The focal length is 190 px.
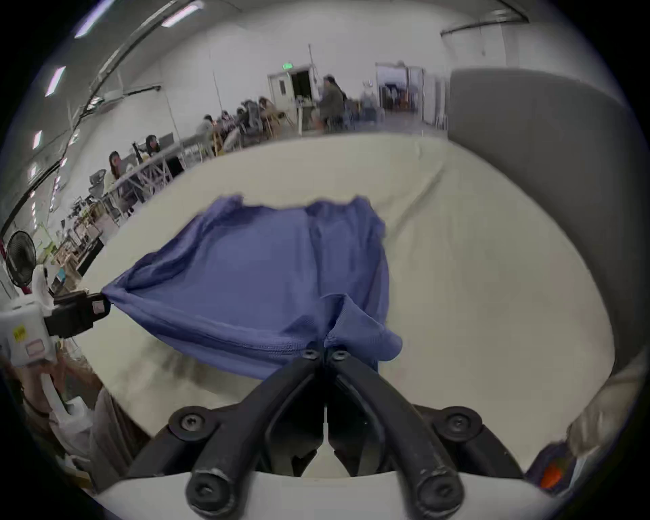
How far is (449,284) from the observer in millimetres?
243

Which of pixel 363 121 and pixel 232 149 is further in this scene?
pixel 363 121

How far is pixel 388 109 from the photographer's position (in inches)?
211.69

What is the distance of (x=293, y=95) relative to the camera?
485.0 cm

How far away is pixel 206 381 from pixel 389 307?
0.260m

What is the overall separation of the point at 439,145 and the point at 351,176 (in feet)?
2.311

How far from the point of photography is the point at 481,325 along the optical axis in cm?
19.0

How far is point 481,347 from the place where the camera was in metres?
0.170

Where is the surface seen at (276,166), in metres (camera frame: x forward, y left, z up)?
(0.704, 0.194, 0.377)

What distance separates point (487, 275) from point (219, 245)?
0.441 meters

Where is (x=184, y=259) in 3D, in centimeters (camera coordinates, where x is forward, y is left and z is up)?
(32.6, 28.7, 0.1)

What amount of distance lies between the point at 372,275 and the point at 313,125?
4.265 metres

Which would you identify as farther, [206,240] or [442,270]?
[206,240]

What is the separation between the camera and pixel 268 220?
30.5 centimetres

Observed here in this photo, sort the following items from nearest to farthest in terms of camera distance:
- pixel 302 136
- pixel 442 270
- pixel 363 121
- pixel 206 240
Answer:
pixel 442 270
pixel 206 240
pixel 302 136
pixel 363 121

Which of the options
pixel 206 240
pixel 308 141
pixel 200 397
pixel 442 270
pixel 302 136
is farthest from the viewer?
pixel 302 136

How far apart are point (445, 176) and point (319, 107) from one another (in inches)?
146.45

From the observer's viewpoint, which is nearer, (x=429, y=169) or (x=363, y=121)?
(x=429, y=169)

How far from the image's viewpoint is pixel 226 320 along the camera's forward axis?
0.229 metres

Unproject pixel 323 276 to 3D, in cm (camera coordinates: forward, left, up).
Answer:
(19.7, 0.1, -1.6)

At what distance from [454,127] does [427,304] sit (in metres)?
1.222

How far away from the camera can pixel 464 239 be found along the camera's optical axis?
0.988 feet

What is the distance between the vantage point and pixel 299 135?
3.761 metres
